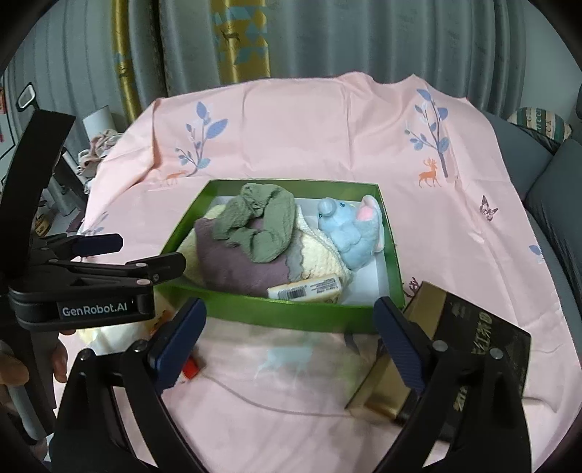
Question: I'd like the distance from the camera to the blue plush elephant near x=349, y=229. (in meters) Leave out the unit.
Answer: 0.254

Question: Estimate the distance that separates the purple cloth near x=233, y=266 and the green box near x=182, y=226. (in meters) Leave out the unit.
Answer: 0.104

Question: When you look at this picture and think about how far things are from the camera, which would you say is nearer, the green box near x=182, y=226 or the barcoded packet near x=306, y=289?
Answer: barcoded packet

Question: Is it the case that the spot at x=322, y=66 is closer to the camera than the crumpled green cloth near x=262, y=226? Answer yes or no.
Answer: No

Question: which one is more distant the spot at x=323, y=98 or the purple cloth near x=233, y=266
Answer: spot at x=323, y=98

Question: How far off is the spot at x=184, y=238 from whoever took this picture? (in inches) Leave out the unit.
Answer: 11.1

